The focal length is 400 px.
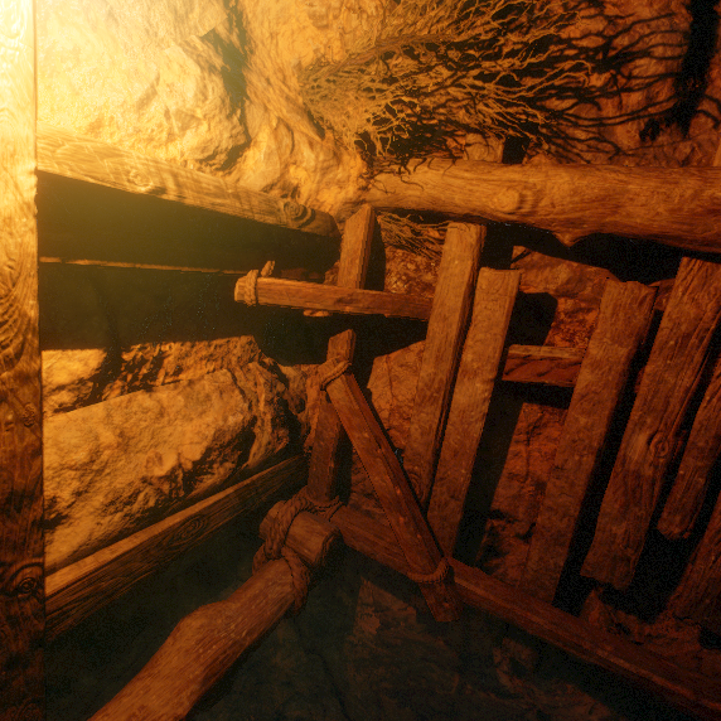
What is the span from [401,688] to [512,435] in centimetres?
259

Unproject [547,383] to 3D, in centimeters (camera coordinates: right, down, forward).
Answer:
(121, 15, 263)

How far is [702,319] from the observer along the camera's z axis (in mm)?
2148

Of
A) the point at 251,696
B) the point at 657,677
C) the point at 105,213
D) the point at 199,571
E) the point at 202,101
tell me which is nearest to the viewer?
the point at 105,213

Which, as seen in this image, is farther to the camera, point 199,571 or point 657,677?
point 199,571

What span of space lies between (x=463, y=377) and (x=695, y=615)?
1841 millimetres

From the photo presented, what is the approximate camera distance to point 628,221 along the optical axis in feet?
6.63

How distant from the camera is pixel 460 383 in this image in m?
2.80

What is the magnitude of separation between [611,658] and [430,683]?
1.81 m

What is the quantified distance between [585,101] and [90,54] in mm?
2720

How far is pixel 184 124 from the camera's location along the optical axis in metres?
2.00

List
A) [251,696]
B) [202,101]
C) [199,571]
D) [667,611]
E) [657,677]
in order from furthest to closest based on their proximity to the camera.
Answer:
[251,696]
[199,571]
[667,611]
[657,677]
[202,101]

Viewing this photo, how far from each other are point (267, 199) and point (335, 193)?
60 cm

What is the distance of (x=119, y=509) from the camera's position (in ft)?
6.83

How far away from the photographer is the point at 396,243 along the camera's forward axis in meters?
2.99

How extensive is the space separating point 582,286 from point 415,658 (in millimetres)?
3363

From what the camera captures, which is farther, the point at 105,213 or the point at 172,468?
the point at 172,468

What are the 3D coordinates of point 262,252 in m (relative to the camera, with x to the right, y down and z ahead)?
(-0.62, -0.69, 2.52)

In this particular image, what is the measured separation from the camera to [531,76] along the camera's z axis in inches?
100

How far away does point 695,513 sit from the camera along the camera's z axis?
7.53 feet

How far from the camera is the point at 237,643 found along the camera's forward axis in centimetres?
237

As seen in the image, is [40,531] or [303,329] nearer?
[40,531]

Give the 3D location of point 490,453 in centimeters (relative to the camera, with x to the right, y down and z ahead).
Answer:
(101, 71, 316)
